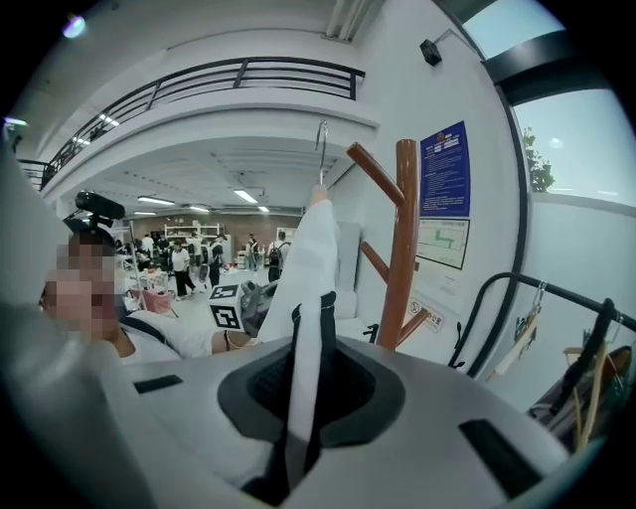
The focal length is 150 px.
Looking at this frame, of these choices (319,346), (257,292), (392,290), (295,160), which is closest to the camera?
(319,346)

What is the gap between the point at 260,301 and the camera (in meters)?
0.266

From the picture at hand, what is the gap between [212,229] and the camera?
473.7 centimetres

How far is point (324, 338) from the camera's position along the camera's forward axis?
94 mm

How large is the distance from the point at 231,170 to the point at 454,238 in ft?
10.355

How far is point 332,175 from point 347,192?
648 millimetres

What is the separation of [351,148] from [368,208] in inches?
51.87

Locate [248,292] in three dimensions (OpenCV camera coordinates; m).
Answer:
(-0.134, 0.068, 0.276)

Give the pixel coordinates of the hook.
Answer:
[322, 149]

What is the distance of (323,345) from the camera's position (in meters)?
0.091

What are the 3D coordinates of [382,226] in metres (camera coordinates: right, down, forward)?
(0.504, -0.248, 1.108)

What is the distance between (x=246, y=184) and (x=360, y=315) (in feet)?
11.412

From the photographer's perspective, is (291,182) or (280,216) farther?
(280,216)

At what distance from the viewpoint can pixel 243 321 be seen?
236mm

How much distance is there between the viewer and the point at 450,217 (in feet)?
1.747

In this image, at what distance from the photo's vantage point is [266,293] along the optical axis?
28.9 cm

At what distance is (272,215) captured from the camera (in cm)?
492.7

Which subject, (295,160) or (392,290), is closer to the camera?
(392,290)
